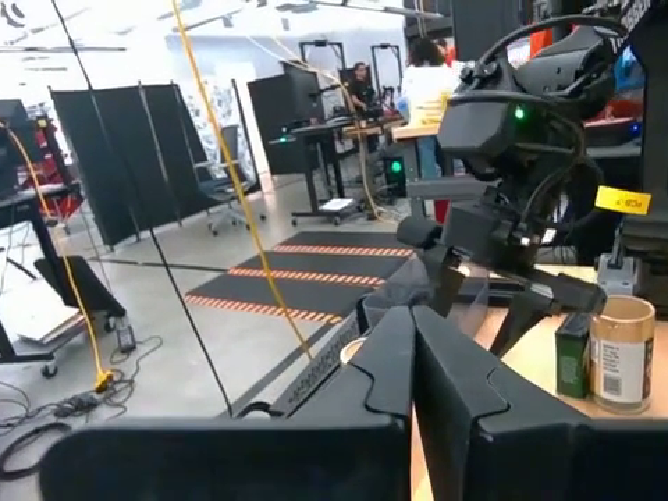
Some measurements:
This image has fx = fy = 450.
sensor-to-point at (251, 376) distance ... 2.24 m
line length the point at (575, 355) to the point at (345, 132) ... 4.54 m
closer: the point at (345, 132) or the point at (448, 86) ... the point at (448, 86)
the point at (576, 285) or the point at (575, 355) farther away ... the point at (575, 355)
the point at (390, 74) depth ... 5.64 m
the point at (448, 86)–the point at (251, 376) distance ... 1.77 m
